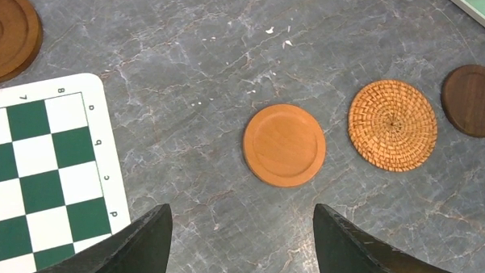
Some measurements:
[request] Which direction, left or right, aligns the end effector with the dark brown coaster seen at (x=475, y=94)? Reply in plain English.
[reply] Pretty sure it's right.
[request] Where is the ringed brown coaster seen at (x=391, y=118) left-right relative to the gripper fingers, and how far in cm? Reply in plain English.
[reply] Looks like 16.7 centimeters right.
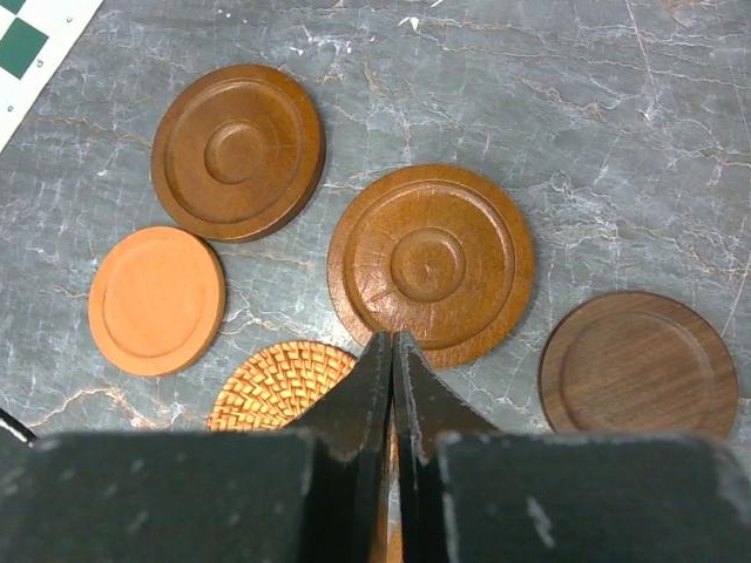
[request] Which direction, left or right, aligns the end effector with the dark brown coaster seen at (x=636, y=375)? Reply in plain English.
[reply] Pretty sure it's right.
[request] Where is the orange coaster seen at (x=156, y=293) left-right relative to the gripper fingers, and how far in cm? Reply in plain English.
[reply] Looks like 14.3 centimeters left.
